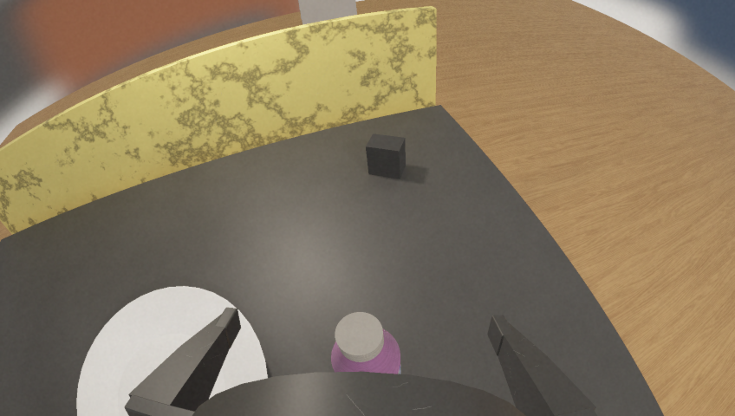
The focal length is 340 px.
Is the plate seen at (153, 341) on the left or right of the gripper as seen in the photo?
left
Is the surface at (426, 301) on the left or right of the gripper as seen in the photo?
right
Is the surface at (218, 266) on the left or right of the gripper as seen in the photo?
left
Is the surface at (189, 322) on the left or right of the gripper as seen in the photo?
left
Is the block seen at (386, 156) on the left or right of the gripper as seen in the photo?
right
How much do I need to move up or down, in my own frame, to center the gripper on the plate seen at (153, 341) (inches)? Say it as you would aloud.
seven inches down
Measure how far the bottle seen at (364, 346) is from the gripper's fingertips. Answer in inches. Say it as you would aloud.
three inches
